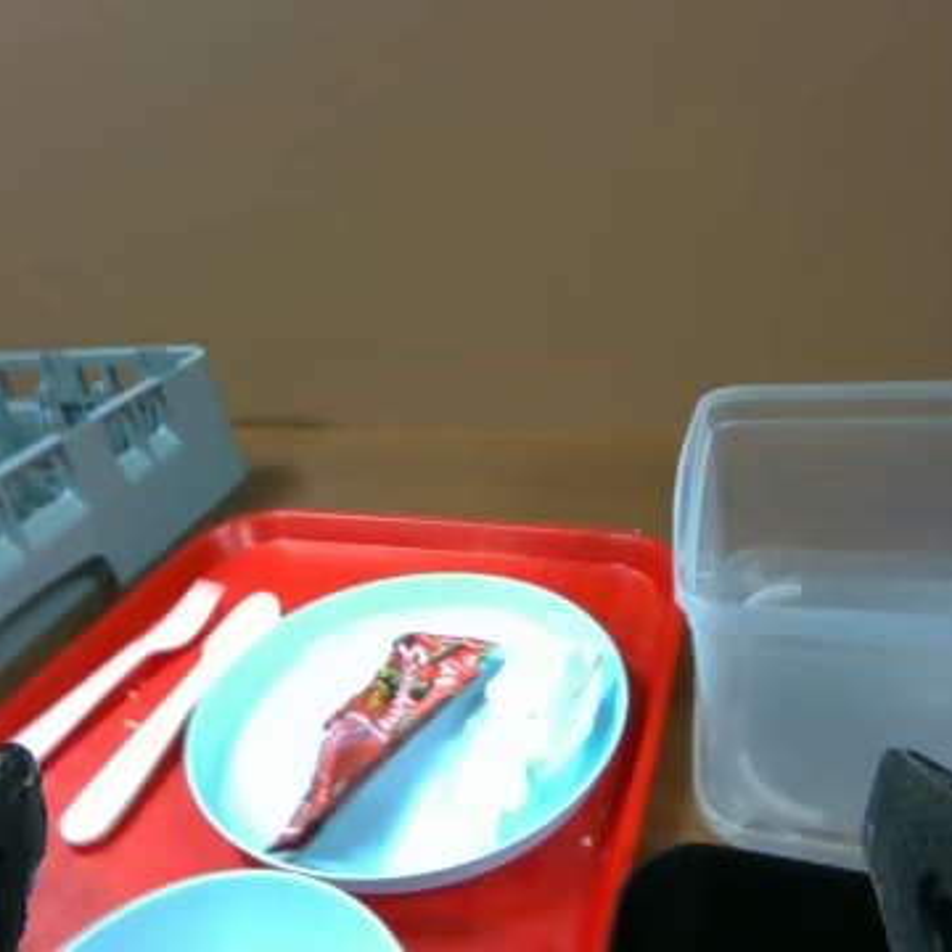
> To line the tool tip up with the plate seen at (x=395, y=844), do you move up or down in the image?
A) down
B) up
A
> which way to nudge the arm for the plate seen at (x=395, y=844), left or right
A) right
B) left
B
> Teleop check — nudging the hand 29 cm forward, would it still be short of the plate seen at (x=395, y=844)?
A) No
B) Yes
A
